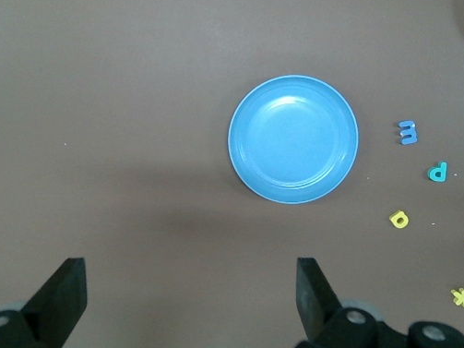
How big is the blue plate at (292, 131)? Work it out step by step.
Actual size ≈ 19.6 cm
Edges: (228, 139), (357, 139)
Size in pixels = 357 - 228 = 129 px
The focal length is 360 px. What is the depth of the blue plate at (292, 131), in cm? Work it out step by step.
Distance = focal length * actual size / size in pixels = 360 * 19.6 / 129 = 54.7 cm
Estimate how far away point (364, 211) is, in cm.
57.6
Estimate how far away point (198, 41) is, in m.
0.55
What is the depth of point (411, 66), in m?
0.55
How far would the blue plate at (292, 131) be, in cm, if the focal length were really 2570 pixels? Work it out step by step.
Distance = focal length * actual size / size in pixels = 2570 * 19.6 / 129 = 390.5 cm
